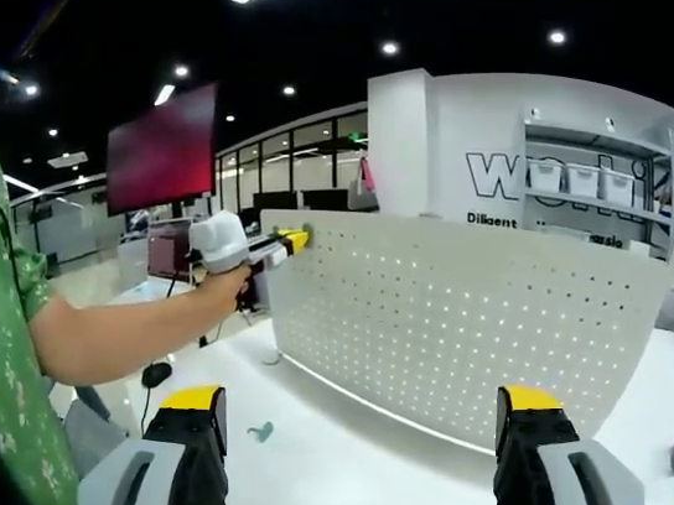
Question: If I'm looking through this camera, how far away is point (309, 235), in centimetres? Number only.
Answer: 46.9

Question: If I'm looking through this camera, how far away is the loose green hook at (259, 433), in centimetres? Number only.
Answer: 37.1

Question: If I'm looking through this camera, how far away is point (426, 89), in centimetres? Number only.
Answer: 223.8

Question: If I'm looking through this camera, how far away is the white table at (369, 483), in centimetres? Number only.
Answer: 27.9

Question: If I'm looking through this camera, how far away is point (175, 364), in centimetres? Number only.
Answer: 57.0

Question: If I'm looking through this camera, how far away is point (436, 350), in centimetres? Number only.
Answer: 33.7

